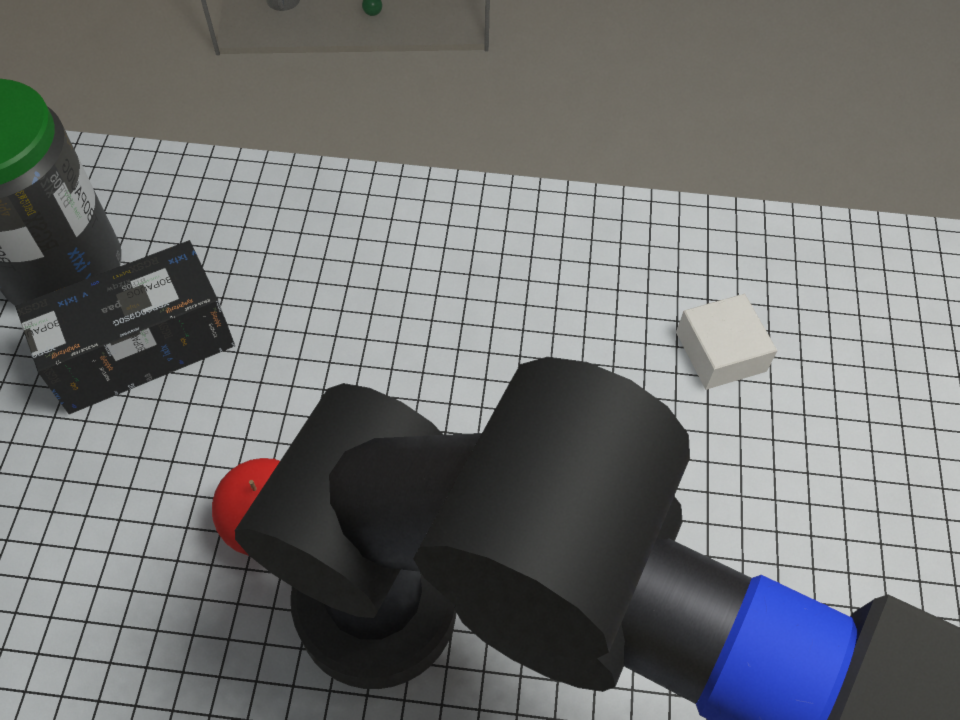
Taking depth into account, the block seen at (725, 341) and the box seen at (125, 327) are 15.6 inches apart.
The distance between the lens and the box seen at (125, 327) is 25.0 inches.
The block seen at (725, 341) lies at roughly 26.3 inches from the camera.
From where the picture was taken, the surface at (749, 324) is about 26.6 inches away.
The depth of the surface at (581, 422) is 13.1 inches.
